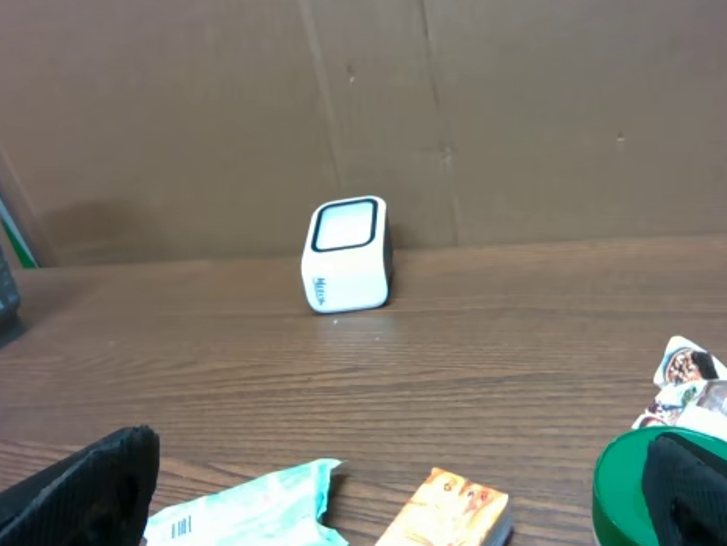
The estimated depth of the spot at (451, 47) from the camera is 54.5 cm.
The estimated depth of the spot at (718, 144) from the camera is 48.5 cm.
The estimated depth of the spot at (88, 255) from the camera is 94.9 cm.
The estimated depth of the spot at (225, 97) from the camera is 68.4 cm.
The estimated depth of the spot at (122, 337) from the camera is 62.0 cm.
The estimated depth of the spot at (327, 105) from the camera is 63.2 cm.
